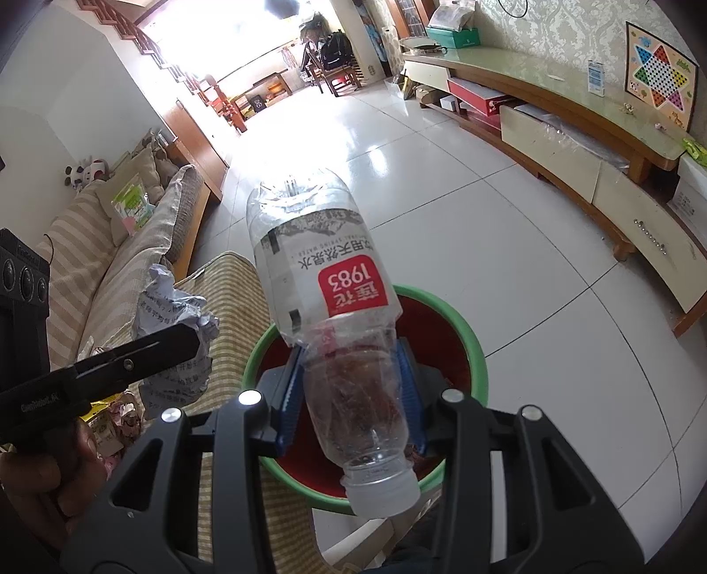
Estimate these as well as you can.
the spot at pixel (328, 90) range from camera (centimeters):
266
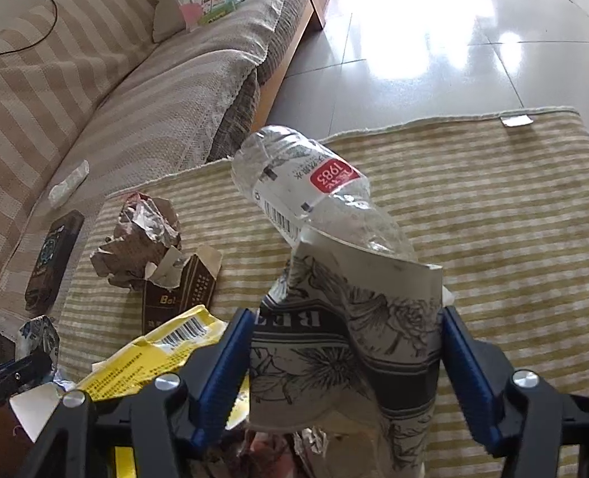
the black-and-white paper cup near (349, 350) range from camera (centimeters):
10
